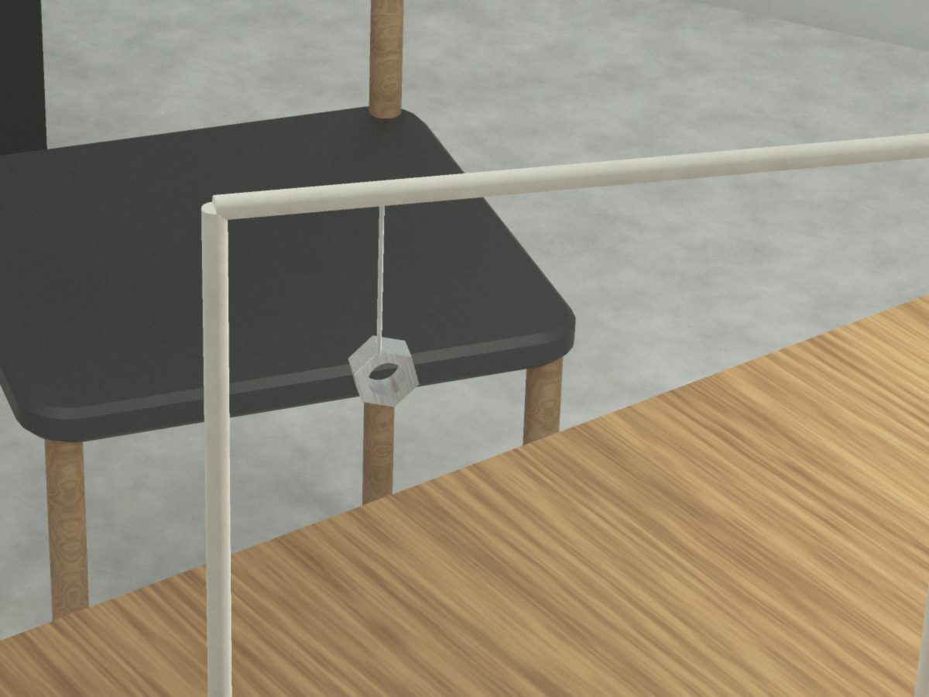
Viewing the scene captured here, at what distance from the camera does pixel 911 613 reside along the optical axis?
1.730m

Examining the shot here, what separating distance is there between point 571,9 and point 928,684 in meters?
2.586

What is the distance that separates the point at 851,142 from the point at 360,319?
3.572 ft

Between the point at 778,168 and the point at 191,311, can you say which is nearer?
the point at 778,168

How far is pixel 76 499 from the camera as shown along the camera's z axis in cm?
230.8

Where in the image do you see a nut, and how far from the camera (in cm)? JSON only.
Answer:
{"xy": [389, 386], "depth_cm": 134.6}

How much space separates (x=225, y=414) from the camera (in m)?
1.321

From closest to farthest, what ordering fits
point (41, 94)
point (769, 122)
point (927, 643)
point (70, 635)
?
point (927, 643) < point (70, 635) < point (41, 94) < point (769, 122)

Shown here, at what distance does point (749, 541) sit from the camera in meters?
1.787

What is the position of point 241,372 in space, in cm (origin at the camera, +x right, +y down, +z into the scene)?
(-16.6, 1.8, 231.8)

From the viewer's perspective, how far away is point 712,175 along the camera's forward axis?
1.319 m

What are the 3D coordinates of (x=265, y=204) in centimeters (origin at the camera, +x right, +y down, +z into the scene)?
(-8.1, -5.9, 127.4)

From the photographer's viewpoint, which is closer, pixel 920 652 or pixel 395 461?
pixel 920 652

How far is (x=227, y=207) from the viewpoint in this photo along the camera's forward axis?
127.0 cm

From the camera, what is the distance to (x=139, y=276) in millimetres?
2438

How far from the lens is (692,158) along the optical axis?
1.315m

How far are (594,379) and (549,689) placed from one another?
156.7 cm
